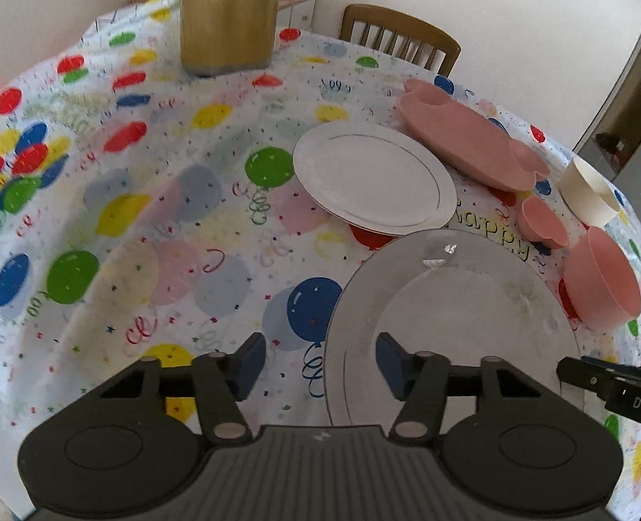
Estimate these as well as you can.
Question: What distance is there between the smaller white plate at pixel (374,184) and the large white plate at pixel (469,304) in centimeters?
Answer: 13.5

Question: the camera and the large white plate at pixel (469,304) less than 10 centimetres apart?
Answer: nope

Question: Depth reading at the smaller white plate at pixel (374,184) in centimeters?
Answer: 27.4

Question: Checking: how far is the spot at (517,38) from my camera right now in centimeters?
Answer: 77.4

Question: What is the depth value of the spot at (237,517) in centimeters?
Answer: 3.5

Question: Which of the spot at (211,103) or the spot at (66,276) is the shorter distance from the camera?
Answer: spot at (66,276)

